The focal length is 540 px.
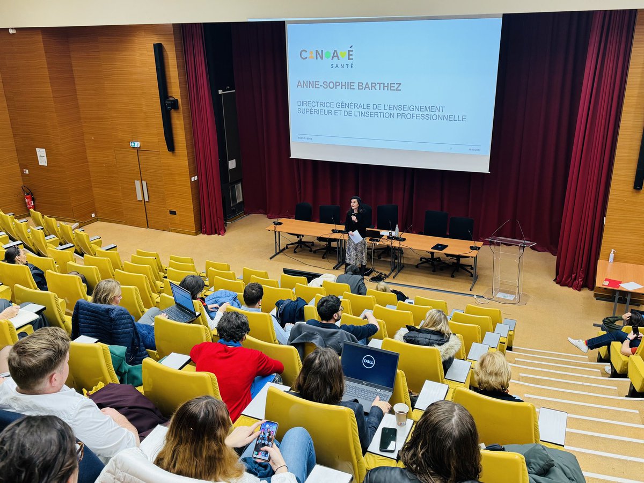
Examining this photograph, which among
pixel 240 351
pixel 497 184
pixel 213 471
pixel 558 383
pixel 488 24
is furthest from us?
pixel 497 184

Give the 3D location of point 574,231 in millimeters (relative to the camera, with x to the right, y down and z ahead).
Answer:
(4141, -163, 8914)

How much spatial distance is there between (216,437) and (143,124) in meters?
10.3

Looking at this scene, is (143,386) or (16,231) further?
(16,231)

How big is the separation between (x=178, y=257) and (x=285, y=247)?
2970mm

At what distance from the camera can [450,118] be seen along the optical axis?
957 cm

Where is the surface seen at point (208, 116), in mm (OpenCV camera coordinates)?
(-2346, -2579, 11234)

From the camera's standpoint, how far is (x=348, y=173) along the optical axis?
38.4 ft

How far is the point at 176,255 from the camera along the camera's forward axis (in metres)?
10.8

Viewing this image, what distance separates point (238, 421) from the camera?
11.1 feet

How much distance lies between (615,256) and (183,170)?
27.1 feet

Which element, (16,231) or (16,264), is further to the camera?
(16,231)

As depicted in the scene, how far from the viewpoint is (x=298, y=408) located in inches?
117

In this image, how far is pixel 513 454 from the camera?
8.61ft

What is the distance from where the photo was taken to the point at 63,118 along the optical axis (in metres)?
11.9

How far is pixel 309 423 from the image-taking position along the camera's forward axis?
297 cm

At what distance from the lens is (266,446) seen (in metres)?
2.71

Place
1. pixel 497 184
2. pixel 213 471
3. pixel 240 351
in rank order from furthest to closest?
pixel 497 184, pixel 240 351, pixel 213 471

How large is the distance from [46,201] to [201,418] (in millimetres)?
11911

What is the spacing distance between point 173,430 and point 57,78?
11328 mm

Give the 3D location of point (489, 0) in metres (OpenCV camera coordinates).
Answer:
(2.41, -3.47, 7.83)

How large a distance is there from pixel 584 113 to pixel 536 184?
1857 mm

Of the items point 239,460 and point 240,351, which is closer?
point 239,460
